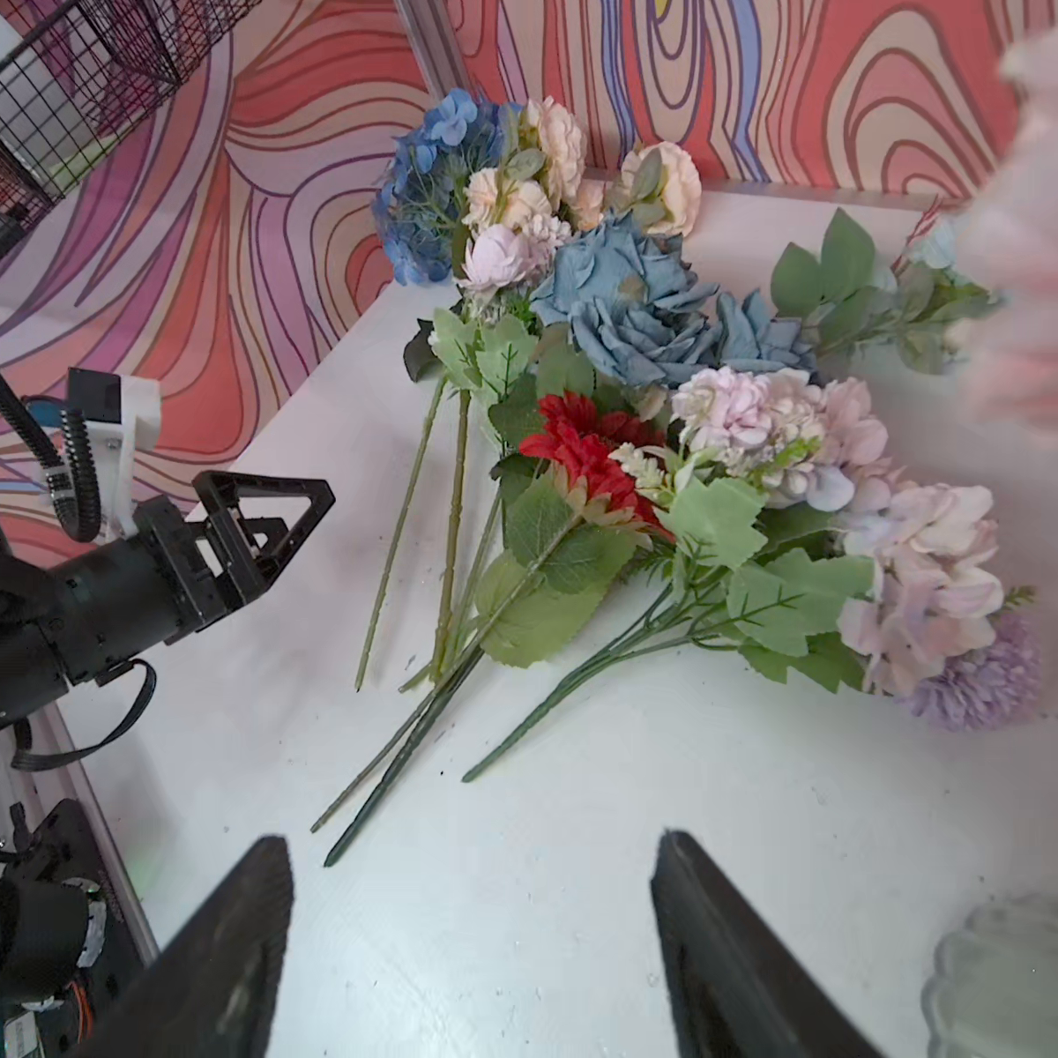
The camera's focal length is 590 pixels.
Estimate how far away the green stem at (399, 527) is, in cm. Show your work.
Physical size: about 23.0 cm
Edges: (355, 689), (441, 378)
Size in pixels = sqrt((441 - 355)^2 + (689 - 378)^2) = 323 px
Distance from the camera = focal length * physical size / size in pixels = 590 * 23.0 / 323 = 42.0 cm
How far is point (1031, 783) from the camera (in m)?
0.260
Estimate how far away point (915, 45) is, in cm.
40.4
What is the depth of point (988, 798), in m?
0.263
